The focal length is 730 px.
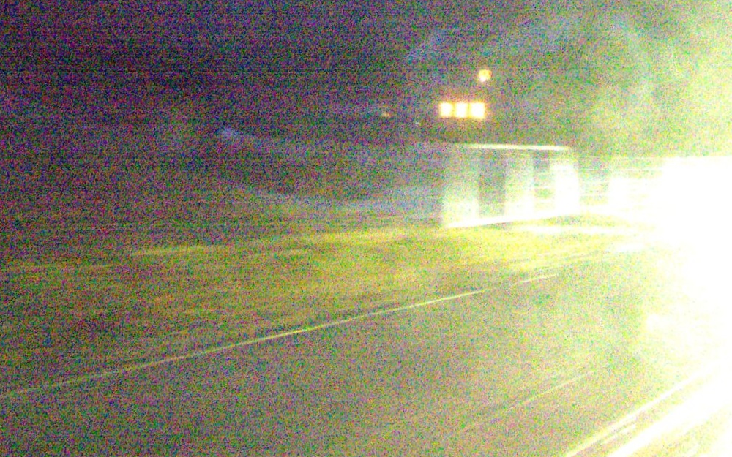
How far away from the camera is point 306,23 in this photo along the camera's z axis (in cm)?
4174

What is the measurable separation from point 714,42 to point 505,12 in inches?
2390

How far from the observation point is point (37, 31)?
16.2 m

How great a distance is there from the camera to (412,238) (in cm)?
804

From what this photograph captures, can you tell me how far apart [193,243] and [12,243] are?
161 cm

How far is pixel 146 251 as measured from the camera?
6047mm

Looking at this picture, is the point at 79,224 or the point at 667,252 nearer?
the point at 79,224

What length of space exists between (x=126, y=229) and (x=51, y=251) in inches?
52.9

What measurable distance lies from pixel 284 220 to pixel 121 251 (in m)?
2.53

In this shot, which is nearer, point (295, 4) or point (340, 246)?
point (340, 246)

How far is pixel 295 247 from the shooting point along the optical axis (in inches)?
270

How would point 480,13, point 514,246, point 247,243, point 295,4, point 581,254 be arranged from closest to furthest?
point 247,243 → point 514,246 → point 581,254 → point 480,13 → point 295,4

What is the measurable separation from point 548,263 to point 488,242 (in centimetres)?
66

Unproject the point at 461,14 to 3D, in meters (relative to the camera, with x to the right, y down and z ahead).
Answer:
(3.98, -8.75, 31.35)

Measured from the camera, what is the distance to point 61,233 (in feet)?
20.8

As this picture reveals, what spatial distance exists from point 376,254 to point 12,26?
1570 centimetres

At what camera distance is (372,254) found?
7196 millimetres

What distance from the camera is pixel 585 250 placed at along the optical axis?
9787mm

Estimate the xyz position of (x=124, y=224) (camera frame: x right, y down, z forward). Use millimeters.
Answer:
(-2101, -9, 6153)

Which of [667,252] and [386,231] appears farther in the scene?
[667,252]

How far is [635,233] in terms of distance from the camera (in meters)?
11.1

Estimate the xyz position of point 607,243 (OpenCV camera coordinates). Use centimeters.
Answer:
(309, 15, 1040)

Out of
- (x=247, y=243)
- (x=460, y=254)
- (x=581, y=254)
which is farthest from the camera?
(x=581, y=254)
